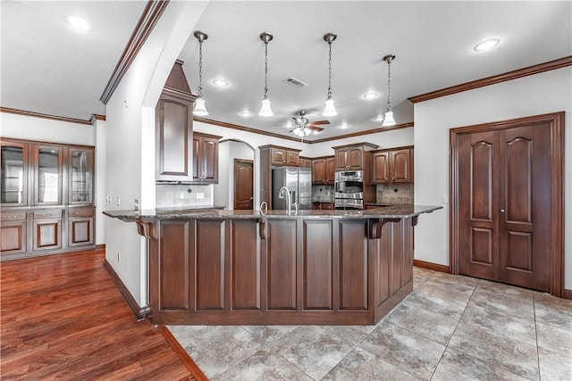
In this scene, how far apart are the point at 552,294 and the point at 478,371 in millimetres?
2183

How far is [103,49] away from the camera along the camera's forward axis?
8.93 feet

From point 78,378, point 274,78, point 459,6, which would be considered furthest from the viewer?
point 274,78

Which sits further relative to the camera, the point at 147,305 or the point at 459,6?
the point at 147,305

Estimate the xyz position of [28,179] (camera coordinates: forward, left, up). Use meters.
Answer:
(4.66, 4.59, 0.19)

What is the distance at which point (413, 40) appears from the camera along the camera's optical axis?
257 centimetres

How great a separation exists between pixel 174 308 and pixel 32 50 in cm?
305

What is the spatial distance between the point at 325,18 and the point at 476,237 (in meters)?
3.46

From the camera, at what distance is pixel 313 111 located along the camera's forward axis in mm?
4949

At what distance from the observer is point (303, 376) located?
1.74 metres

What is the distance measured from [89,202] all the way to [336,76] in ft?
17.3

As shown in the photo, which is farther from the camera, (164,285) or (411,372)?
(164,285)

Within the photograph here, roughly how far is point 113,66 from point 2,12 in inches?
38.0

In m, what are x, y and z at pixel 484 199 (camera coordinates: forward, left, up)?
(3.57, -2.72, -0.12)

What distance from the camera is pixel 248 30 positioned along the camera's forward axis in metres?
2.41

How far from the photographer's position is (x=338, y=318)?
2396 millimetres

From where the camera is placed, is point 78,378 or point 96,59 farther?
point 96,59

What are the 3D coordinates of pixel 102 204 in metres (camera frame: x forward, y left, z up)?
(5.29, 3.71, -0.29)

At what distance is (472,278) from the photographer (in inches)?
142

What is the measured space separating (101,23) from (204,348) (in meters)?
2.90

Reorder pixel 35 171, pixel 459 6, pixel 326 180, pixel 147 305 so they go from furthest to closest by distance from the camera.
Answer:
pixel 326 180 → pixel 35 171 → pixel 147 305 → pixel 459 6

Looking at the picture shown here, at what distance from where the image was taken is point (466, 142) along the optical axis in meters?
3.70

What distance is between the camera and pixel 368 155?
602cm
